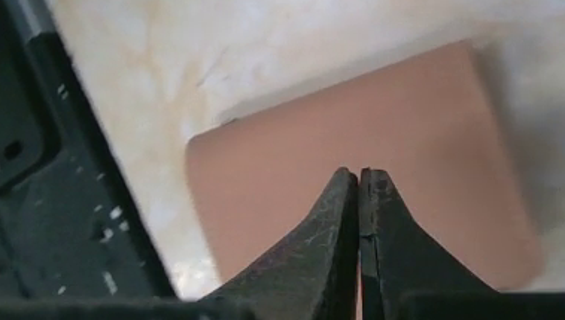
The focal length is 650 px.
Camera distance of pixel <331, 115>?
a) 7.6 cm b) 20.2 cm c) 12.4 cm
b
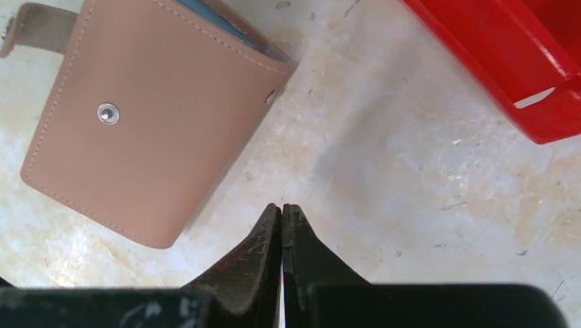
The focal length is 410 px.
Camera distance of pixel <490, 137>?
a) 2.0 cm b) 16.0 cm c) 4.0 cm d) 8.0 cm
b
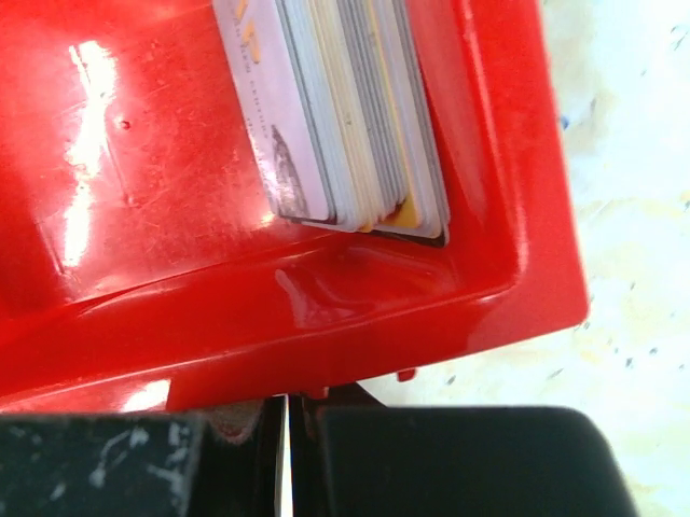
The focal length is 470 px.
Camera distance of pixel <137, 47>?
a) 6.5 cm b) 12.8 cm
b
